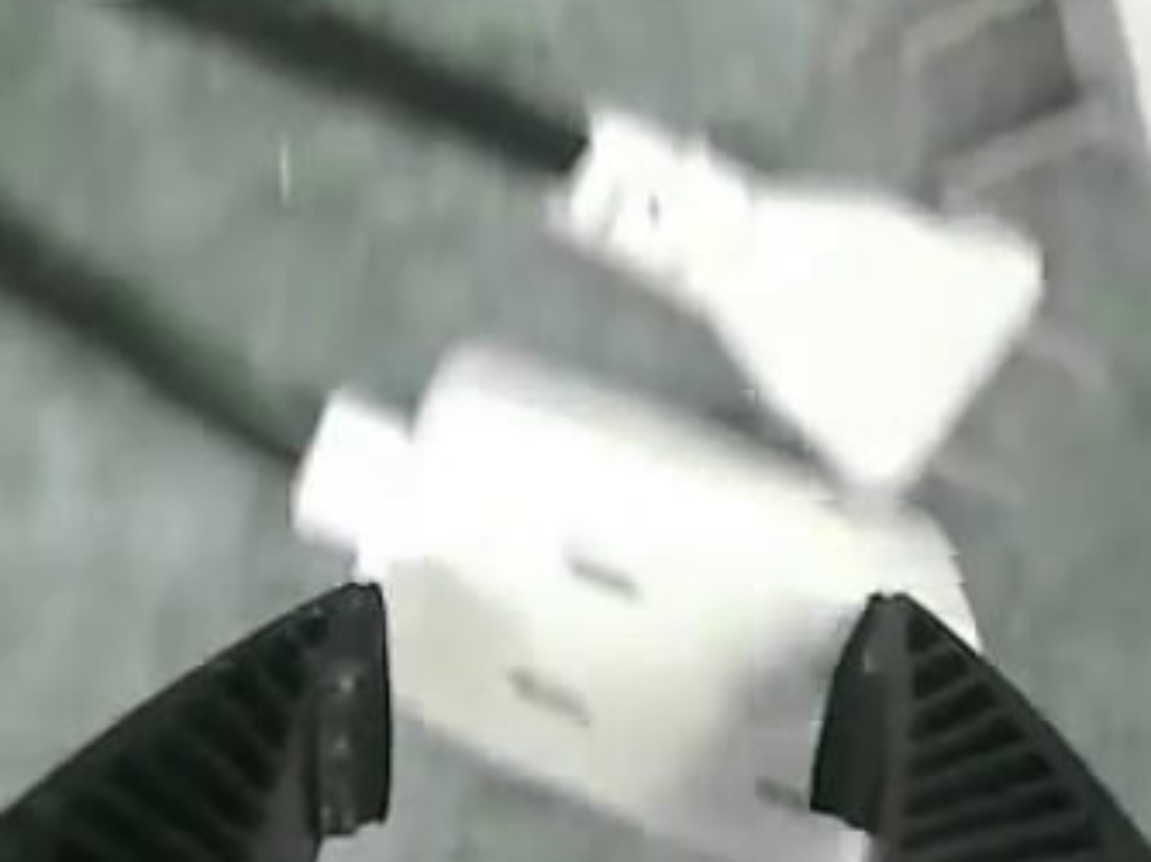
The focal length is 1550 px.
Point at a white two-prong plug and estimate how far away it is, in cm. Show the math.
Pixel: (825, 287)
Opposite edges: (598, 110), (977, 392)
Size in the image = sqrt((977 - 598)^2 + (392 - 110)^2) = 472 px
True size ≈ 4.0 cm
Depth = focal length * true size / size in the image = 1550 * 4.0 / 472 = 13.1 cm
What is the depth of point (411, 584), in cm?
12.9
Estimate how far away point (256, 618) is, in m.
0.15
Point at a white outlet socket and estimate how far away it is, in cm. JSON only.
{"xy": [635, 615], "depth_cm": 12.6}
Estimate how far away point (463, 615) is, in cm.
12.9
